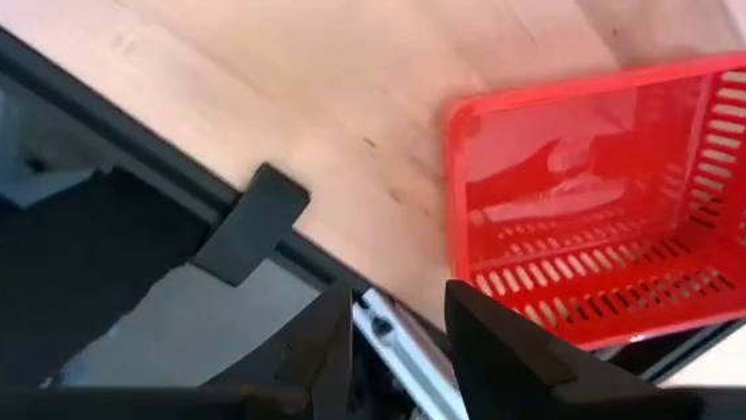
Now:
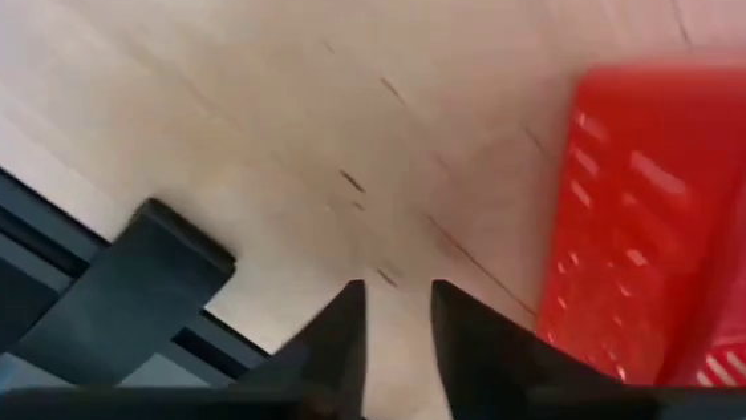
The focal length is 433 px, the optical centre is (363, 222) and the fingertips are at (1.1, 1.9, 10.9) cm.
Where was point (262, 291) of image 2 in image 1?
[323, 212]
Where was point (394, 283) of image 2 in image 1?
[400, 201]
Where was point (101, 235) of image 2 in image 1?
[238, 189]
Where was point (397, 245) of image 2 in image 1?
[398, 176]
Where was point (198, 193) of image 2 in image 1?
[289, 158]
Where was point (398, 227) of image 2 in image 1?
[398, 165]
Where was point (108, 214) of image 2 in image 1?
[241, 176]
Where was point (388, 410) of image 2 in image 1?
[405, 290]
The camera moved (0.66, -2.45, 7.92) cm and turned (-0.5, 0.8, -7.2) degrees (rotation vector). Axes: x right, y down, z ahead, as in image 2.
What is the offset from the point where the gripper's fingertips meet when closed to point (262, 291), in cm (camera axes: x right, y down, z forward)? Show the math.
Same point in image 1: (323, 212)
Lens distortion: small
Without the rotation = (323, 212) rotated by (0.5, -0.8, 7.2) degrees = (319, 203)
Parallax in y = 203 - 291 = -88 px
Pixels from centre = 203 - 222 = -19 px
Depth = (focal length * move down - pixels from centre * move ahead) / parallax = (433 * (-2.45) - (-19) * 7.92) / (-88) = (-1060.85 - (-150.48)) / (-88) = -910.37 / (-88) = 10.3 cm
Right of the camera = (x - centre x) * depth / focal length = (262 - 363) * 10.3 / 433 = -2.4 cm
Down from the camera = (y - centre y) * depth / focal length = (291 - 222) * 10.3 / 433 = 1.6 cm
From the fingertips = (right, down, depth) - fingertips = (-2.4, 1.6, 10.3) - (1.1, 1.9, 10.9) = (-3.5, -0.3, -0.6) cm
Would the fingertips close on that exact spot? maybe
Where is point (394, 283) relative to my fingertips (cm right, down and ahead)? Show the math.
Same point in image 1: (400, 201)
Lens distortion: small
Without the rotation = (400, 201) rotated by (0.5, -0.8, 7.2) degrees = (397, 202)
Parallax in y = 202 - 283 = -81 px
Pixels from centre = 202 - 222 = -20 px
Depth = (focal length * move down - pixels from centre * move ahead) / parallax = (433 * (-2.45) - (-20) * 7.92) / (-81) = (-1060.85 - (-158.4)) / (-81) = -902.45 / (-81) = 11.1 cm
Right of the camera = (x - centre x) * depth / focal length = (394 - 363) * 11.1 / 433 = 0.8 cm
Down from the camera = (y - centre y) * depth / focal length = (283 - 222) * 11.1 / 433 = 1.6 cm
From the fingertips = (right, down, depth) - fingertips = (0.8, 1.6, 11.1) - (1.1, 1.9, 10.9) = (-0.3, -0.3, 0.2) cm
Would the fingertips close on that exact spot? yes
